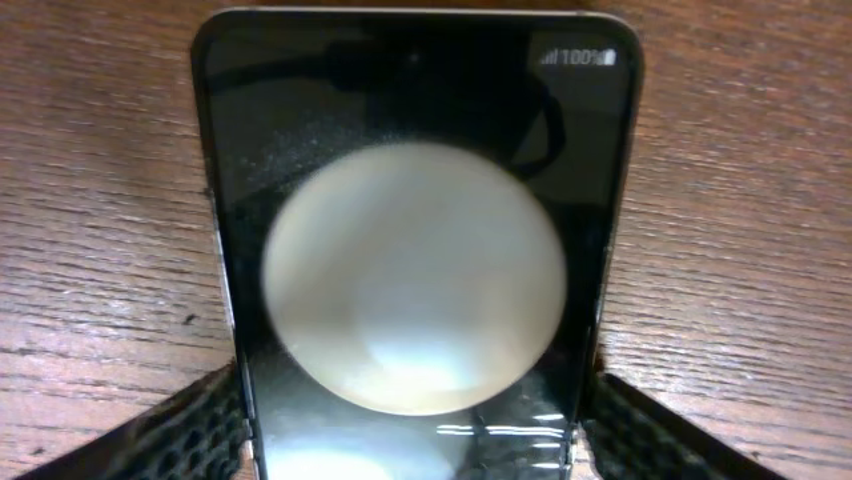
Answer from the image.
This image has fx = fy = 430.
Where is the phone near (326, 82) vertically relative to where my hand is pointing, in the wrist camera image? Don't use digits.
Up sixty-four millimetres.
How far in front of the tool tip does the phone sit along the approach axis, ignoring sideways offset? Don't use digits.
Seven millimetres.
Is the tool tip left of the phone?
No.
